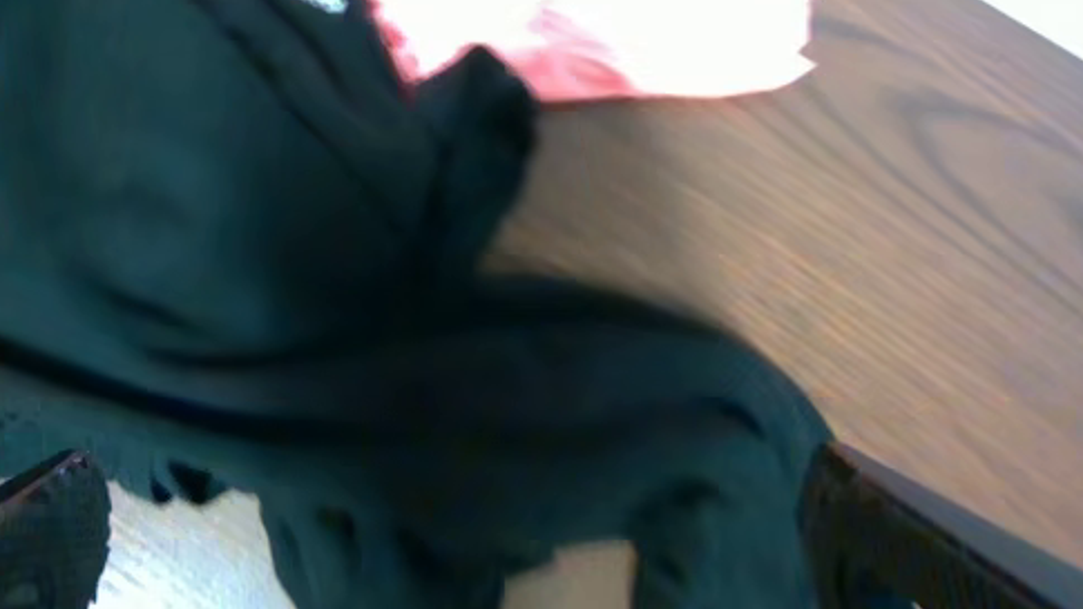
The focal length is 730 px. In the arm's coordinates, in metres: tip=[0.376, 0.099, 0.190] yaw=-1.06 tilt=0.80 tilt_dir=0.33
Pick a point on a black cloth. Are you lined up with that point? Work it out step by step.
Black cloth: at (137, 213)
Going straight down, the gripper lands at: (351, 478)
Offset right in the image ≈ -0.068 m
Offset up in the image ≈ 0.073 m
Image right, in the arm's axes = (cos(yaw), sin(yaw)) = (cos(-1.06), sin(-1.06)) = (0.489, -0.872)
Image up, in the arm's axes = (-sin(yaw), cos(yaw)) = (0.872, 0.489)
Move = offset right × image right + offset up × image up = -0.068 × (0.489, -0.872) + 0.073 × (0.872, 0.489) = (0.030, 0.095) m
Target = tip + move = (0.376, 0.099) + (0.030, 0.095) = (0.406, 0.194) m
Distance to move = √(0.030² + 0.095²) = 0.100 m
Lined up (within 0.02 m)? 0.100 ≥ 0.02, so no
